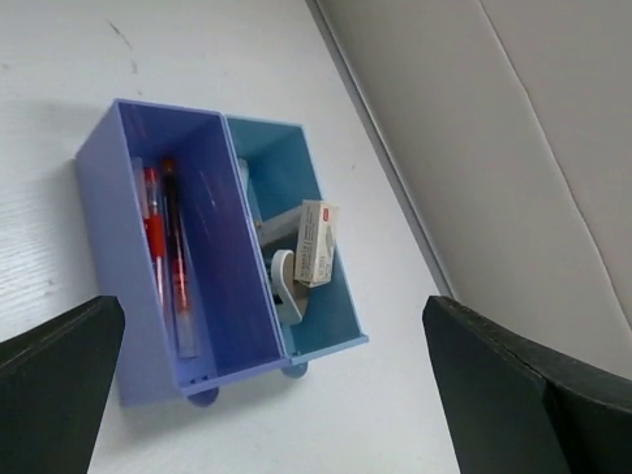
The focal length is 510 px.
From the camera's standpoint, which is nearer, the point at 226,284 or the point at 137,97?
the point at 226,284

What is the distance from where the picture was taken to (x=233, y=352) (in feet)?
1.087

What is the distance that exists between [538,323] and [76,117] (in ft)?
1.695

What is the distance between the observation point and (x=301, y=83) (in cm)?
52.5

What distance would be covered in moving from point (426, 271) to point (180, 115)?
0.346 meters

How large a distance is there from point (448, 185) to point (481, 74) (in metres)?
0.127

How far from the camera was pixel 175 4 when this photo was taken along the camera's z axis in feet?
1.440

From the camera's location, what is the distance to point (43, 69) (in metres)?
0.334

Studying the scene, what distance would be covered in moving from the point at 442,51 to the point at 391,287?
269mm

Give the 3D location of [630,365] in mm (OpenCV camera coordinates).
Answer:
(326, 134, 538)

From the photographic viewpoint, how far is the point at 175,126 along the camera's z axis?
1.067ft

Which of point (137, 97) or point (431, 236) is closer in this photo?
point (137, 97)

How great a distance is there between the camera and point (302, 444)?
376mm

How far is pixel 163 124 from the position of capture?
31.6 centimetres

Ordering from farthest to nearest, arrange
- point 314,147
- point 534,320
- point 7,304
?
point 534,320 > point 314,147 > point 7,304

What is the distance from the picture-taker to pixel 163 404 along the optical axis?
314 mm

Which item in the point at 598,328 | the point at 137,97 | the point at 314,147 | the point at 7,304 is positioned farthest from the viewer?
the point at 598,328

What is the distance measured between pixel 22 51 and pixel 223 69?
0.169 metres

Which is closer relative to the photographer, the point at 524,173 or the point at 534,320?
the point at 524,173

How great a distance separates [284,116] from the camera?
48.9 cm

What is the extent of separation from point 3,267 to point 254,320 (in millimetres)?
147

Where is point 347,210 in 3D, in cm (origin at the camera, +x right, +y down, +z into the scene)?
(3.0, -2.6, 50.6)

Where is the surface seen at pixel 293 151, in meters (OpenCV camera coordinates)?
(-0.017, -0.064, 0.387)
